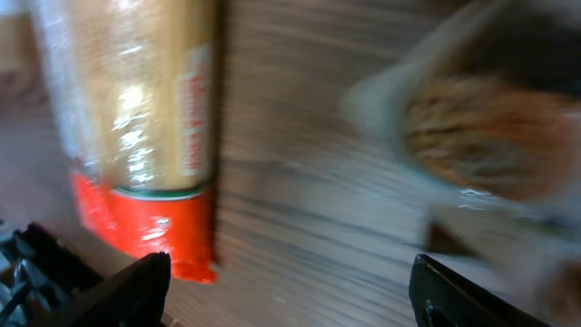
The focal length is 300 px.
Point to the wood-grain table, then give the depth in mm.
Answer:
(300, 182), 120 mm

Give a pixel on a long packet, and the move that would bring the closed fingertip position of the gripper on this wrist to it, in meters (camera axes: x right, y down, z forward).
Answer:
[136,118], offset (-0.055, -0.051, 0.013)

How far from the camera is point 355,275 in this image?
0.12 meters

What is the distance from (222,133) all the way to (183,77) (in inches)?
1.34

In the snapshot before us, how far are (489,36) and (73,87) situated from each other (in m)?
0.14

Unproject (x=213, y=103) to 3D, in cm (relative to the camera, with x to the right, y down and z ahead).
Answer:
(-3.0, -2.4, 11.9)

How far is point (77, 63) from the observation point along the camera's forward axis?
0.338 feet

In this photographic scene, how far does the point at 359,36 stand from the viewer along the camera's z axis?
88 millimetres

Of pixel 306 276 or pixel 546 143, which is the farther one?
pixel 306 276

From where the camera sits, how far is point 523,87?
0.240 feet

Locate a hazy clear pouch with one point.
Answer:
(472, 127)

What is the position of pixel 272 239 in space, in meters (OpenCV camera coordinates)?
(-0.007, 0.037, 0.142)

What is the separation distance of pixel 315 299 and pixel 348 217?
0.06m

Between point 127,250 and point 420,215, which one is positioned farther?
point 127,250

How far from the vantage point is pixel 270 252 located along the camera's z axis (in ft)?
0.48

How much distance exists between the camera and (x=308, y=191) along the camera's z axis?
4.71 inches

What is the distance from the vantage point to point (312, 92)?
0.10m

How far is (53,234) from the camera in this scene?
320 millimetres

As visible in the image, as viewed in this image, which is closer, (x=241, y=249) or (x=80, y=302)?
(x=80, y=302)
